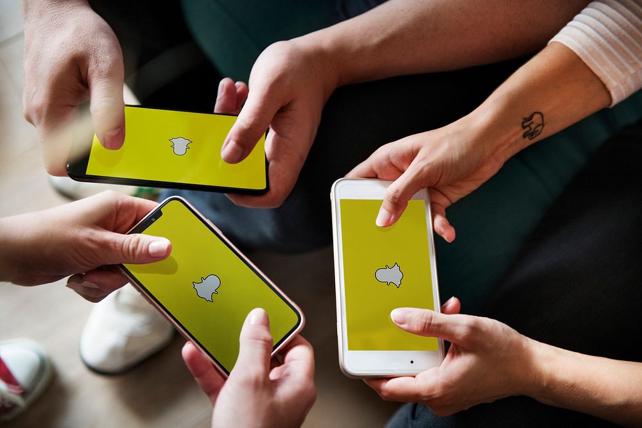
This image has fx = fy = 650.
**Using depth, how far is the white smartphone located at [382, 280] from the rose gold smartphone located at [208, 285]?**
0.143 m

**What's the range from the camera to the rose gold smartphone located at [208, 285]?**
0.537 m

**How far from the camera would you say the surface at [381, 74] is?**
0.570 m

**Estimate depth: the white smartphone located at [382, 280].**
0.525 m

